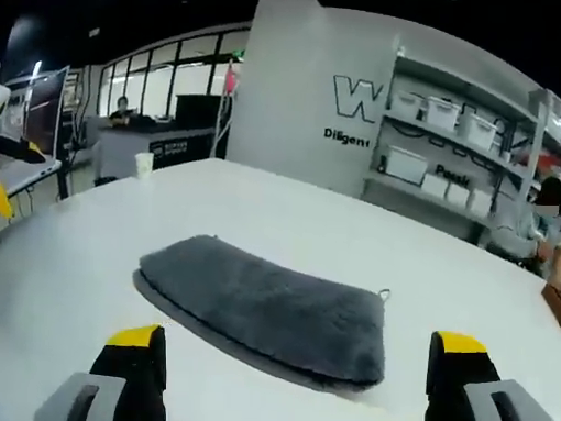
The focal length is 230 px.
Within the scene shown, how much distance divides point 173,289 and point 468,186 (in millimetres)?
2724

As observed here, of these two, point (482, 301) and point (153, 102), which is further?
point (153, 102)

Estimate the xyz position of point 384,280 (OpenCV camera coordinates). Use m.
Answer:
(0.216, 0.144, 0.435)

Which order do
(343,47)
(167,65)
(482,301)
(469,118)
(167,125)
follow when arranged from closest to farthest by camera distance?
(482,301), (469,118), (343,47), (167,125), (167,65)

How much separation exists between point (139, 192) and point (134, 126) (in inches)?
87.47

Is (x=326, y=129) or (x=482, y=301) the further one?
(x=326, y=129)

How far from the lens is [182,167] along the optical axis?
92.4 centimetres

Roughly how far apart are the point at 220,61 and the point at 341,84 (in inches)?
89.57

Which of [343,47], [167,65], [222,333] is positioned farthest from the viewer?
[167,65]

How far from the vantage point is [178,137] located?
7.481ft

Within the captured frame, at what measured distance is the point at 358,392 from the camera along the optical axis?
0.611 feet

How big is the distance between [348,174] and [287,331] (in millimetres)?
2481

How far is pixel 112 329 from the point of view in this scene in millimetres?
217

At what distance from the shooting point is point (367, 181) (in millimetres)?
2387

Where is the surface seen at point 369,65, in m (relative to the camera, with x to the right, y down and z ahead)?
(0.939, -1.617, 2.067)

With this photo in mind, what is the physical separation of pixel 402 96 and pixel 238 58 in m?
2.706

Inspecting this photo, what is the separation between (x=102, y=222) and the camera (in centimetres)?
43.8

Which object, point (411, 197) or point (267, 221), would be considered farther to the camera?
point (411, 197)

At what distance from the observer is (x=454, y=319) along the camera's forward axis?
33.4cm

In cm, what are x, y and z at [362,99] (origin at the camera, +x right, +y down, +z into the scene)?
(87.1, -122.6, 222.7)

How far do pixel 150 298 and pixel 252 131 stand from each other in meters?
2.724

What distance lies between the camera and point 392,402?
186 mm

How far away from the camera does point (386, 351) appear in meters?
0.267
